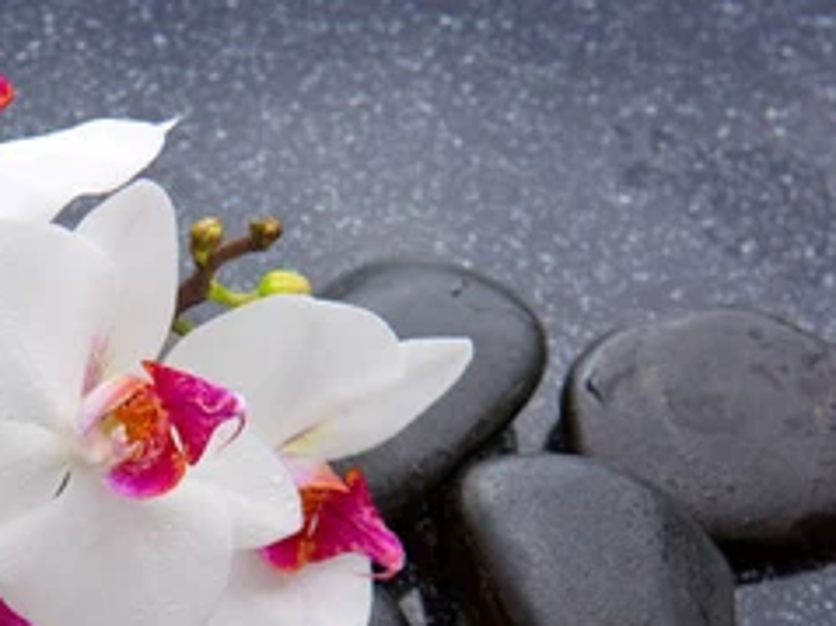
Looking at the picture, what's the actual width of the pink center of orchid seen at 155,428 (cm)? Somewhere near 3 cm.
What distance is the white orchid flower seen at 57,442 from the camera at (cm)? I'd say 63 cm.
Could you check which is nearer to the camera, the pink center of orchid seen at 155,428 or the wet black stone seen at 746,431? The closer one is the pink center of orchid.
